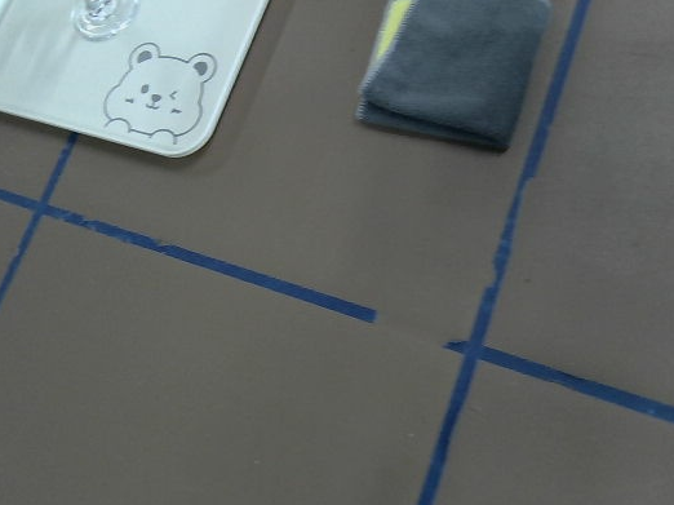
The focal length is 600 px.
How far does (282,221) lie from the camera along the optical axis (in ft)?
1.54

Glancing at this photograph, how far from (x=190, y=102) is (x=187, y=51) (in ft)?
0.18

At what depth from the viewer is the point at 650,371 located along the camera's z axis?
1.214 ft

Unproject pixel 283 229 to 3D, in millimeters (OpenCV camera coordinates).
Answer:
(-42, -18, 468)

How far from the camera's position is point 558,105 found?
0.44 m

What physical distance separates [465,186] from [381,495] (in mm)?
223

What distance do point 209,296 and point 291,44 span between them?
22.7cm

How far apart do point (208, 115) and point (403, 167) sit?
181mm

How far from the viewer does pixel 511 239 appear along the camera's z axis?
41.8 centimetres

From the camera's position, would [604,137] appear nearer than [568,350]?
No

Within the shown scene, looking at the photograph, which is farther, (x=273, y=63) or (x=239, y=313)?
(x=273, y=63)

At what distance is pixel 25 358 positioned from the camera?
49.8 centimetres

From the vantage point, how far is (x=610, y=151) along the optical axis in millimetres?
416

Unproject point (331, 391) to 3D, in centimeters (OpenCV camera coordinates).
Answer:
(-0.4, 9.9, 42.1)

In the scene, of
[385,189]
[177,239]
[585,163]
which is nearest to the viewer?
[585,163]

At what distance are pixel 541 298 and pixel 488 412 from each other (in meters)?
0.08

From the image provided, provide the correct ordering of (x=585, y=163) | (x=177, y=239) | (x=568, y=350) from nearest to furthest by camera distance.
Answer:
(x=568, y=350) → (x=585, y=163) → (x=177, y=239)

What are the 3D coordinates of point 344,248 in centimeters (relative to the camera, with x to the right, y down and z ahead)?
(0.5, -0.3, 45.0)

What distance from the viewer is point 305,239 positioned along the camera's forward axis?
1.512 feet

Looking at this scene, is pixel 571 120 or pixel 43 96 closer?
pixel 571 120

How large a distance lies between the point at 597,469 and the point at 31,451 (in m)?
0.41

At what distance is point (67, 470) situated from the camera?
45.8 cm

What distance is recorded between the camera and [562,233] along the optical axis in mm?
409
